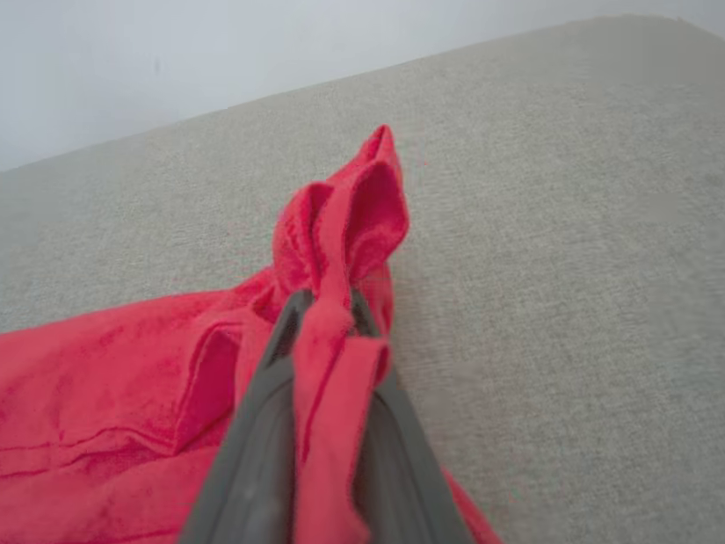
The spot at pixel (460,60) is at a depth of 0.341 metres.
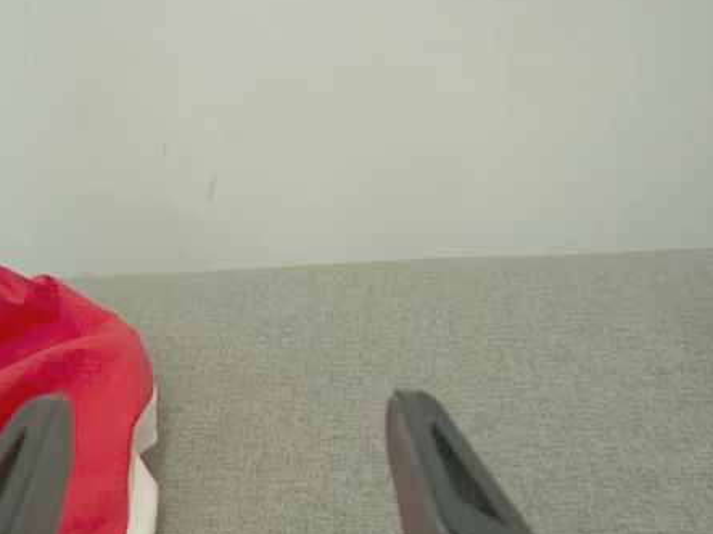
The spot at pixel (211,370) is at a depth of 0.335 metres.
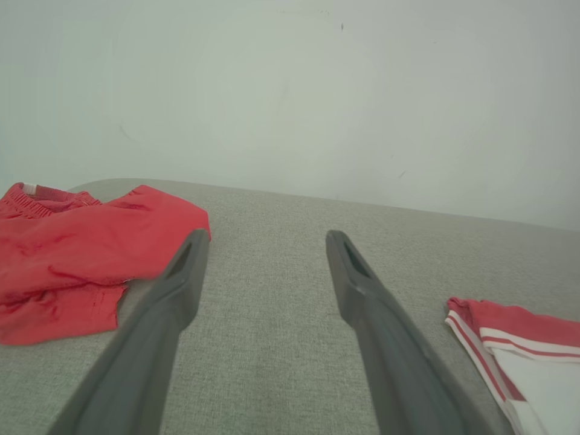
The spot at pixel (182,310) is at a depth of 0.079 metres.
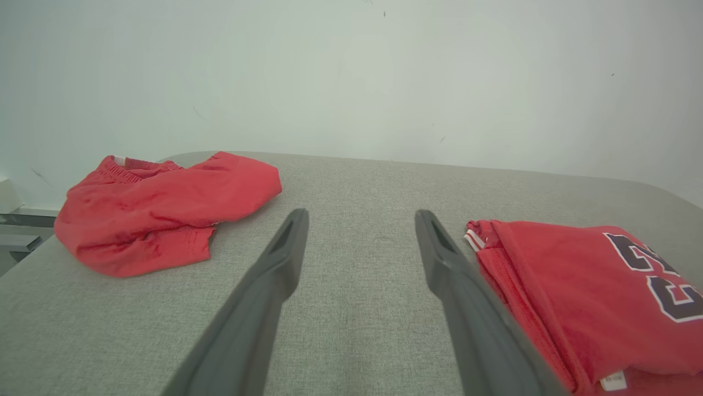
The spot at pixel (294,224) is at a depth of 0.095 metres.
